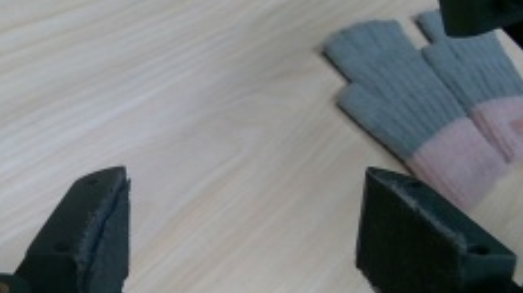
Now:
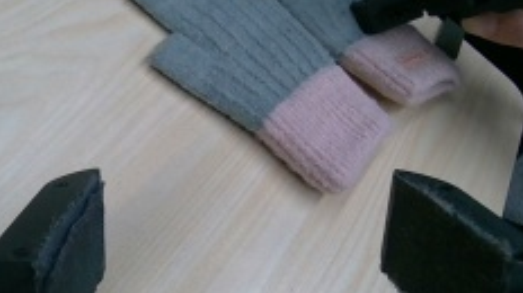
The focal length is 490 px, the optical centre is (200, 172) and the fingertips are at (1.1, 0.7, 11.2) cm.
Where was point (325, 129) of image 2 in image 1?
[457, 165]
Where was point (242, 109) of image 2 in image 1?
[398, 142]
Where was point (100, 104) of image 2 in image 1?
[304, 130]
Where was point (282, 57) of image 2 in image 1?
[428, 107]
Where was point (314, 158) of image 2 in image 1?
[447, 185]
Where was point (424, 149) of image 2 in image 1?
out of view
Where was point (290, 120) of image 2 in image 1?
[432, 154]
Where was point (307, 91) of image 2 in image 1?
[445, 135]
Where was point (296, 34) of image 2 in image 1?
[439, 91]
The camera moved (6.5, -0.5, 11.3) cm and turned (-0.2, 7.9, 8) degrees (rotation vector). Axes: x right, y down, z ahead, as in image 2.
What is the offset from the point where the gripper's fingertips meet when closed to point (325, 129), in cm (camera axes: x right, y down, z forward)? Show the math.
Same point in image 1: (457, 165)
Lens distortion: small
Without the rotation = (457, 165) rotated by (0.2, -7.9, -8) degrees = (373, 135)
Shift in x = 373 - 325 = 48 px
Pixels from centre = 373 - 200 = 173 px
Depth = (focal length * move right - pixels from centre * move ahead) / shift = (490 * 6.5 - 173 * 11.3) / 48 = (3185 - 1954.9) / 48 = 1230.1 / 48 = 25.6 cm
Right of the camera = (x - centre x) * depth / focal length = (325 - 200) * 25.6 / 490 = 6.5 cm
Down from the camera = (y - centre y) * depth / focal length = (129 - 172) * 25.6 / 490 = -2.2 cm
Offset = (right, down, depth) - fingertips = (6.5, -2.2, 25.6) - (1.1, 0.7, 11.2) = (5.4, -2.9, 14.4) cm
Would the fingertips close on that exact spot? no
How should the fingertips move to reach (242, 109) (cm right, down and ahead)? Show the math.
Same point in image 1: (398, 142)
Lens distortion: small
Without the rotation = (398, 142) rotated by (0.2, -7.9, -8) degrees = (318, 120)
Shift in x = 318 - 242 = 76 px
Pixels from centre = 318 - 200 = 118 px
Depth = (focal length * move right - pixels from centre * move ahead) / shift = (490 * 6.5 - 118 * 11.3) / 76 = (3185 - 1333.4) / 76 = 1851.6 / 76 = 24.4 cm
Right of the camera = (x - centre x) * depth / focal length = (242 - 200) * 24.4 / 490 = 2.1 cm
Down from the camera = (y - centre y) * depth / focal length = (109 - 172) * 24.4 / 490 = -3.1 cm
Offset = (right, down, depth) - fingertips = (2.1, -3.1, 24.4) - (1.1, 0.7, 11.2) = (1.0, -3.8, 13.2) cm
Would the fingertips close on that exact spot? no
